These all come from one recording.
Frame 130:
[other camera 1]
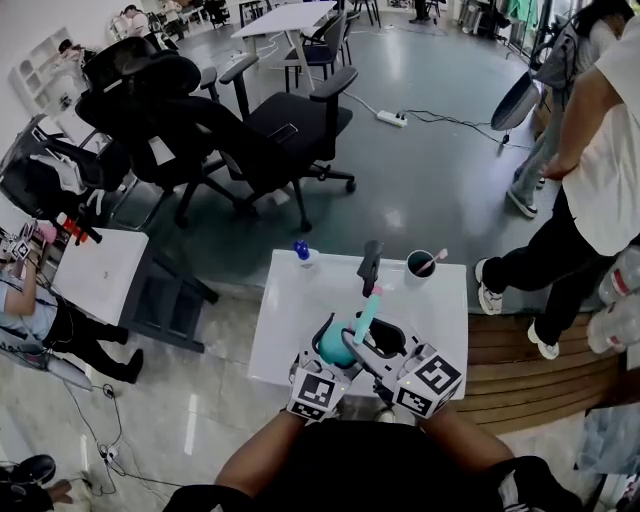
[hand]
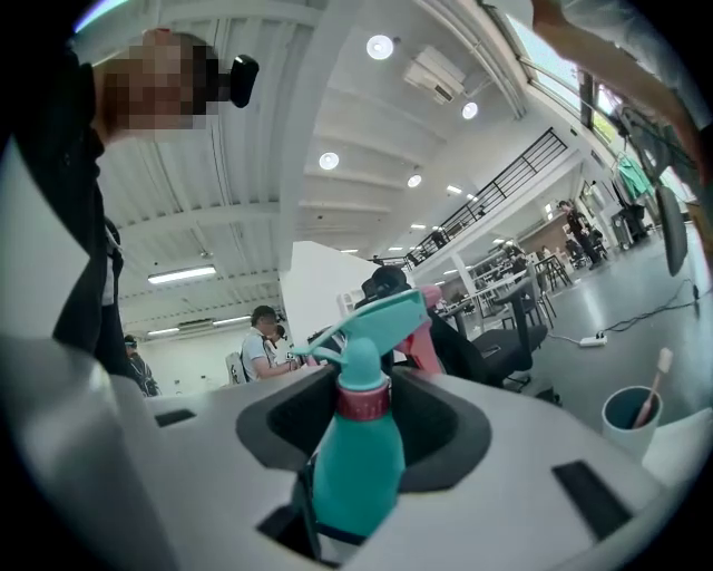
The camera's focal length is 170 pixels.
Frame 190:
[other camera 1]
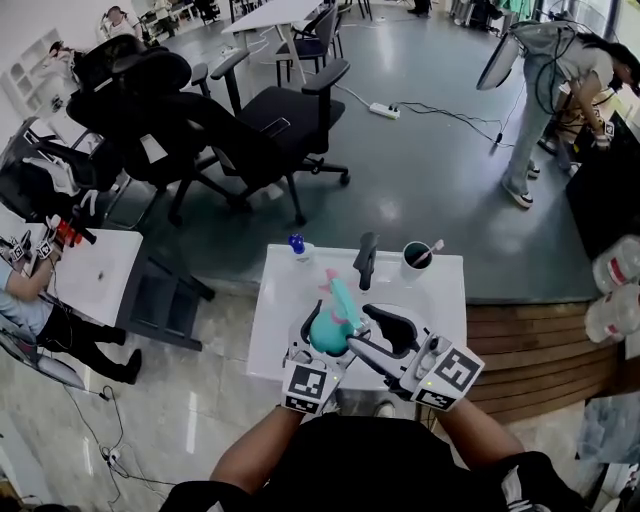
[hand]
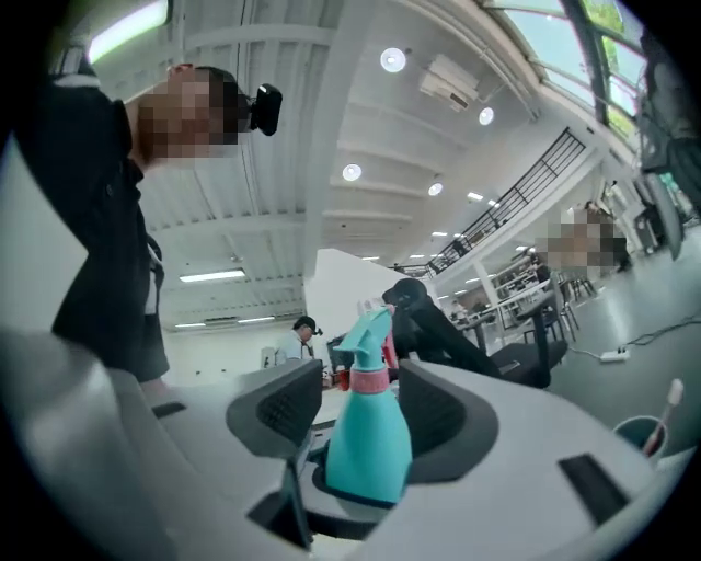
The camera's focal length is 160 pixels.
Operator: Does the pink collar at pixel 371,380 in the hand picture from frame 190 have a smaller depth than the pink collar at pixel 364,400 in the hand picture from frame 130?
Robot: Nope
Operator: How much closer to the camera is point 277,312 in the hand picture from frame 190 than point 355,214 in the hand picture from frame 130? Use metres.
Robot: 1.34
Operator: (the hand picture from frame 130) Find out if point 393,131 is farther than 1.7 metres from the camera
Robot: Yep
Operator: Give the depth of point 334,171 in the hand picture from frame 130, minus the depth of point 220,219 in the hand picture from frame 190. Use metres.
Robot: 3.06
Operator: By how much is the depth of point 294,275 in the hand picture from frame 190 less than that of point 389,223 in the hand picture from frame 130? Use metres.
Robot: 3.48
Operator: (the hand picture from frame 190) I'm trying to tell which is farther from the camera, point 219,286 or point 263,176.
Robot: point 219,286
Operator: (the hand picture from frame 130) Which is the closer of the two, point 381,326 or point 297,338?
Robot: point 381,326
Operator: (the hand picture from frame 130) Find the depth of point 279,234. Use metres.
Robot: 2.24
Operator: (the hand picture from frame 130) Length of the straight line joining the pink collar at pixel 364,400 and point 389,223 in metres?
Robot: 7.72
